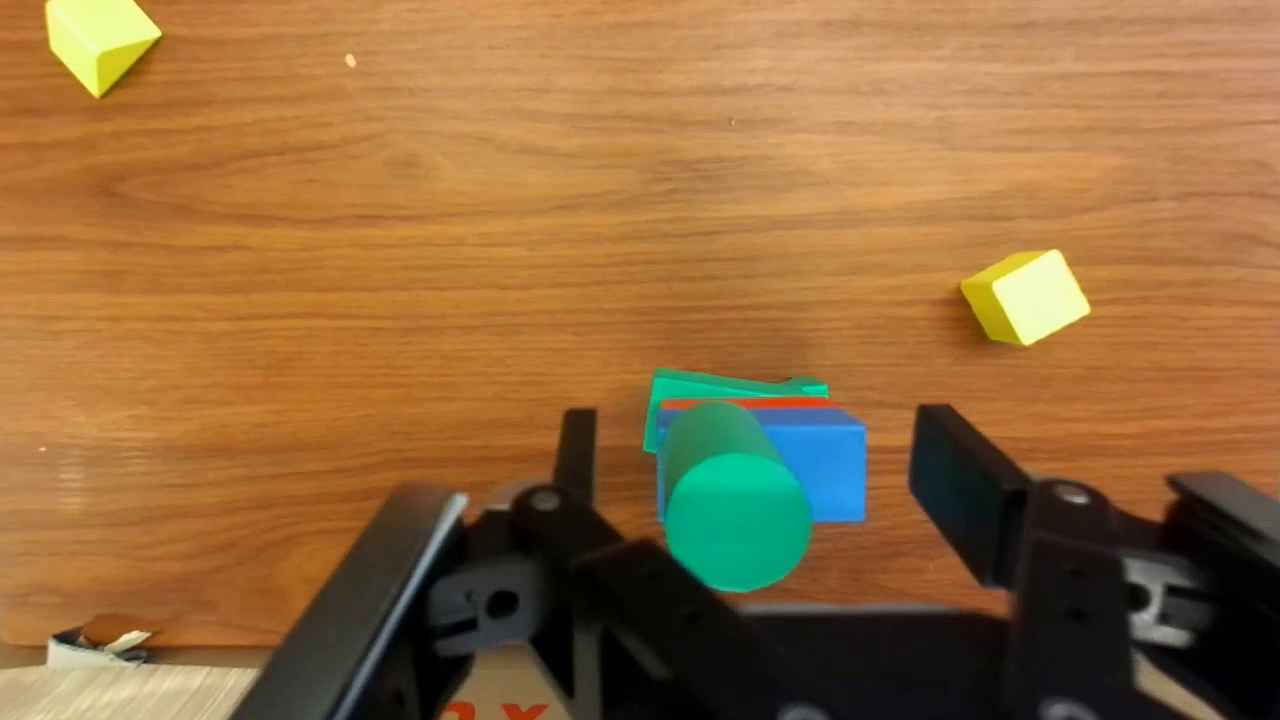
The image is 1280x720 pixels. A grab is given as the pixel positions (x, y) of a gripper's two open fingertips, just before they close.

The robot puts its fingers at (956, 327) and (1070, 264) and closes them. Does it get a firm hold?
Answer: Yes

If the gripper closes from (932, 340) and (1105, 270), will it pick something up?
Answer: Yes

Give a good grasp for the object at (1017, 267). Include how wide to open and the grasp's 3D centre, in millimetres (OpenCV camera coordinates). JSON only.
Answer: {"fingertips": [[977, 234], [1047, 358]], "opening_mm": 61, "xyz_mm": [157, -28, 311]}

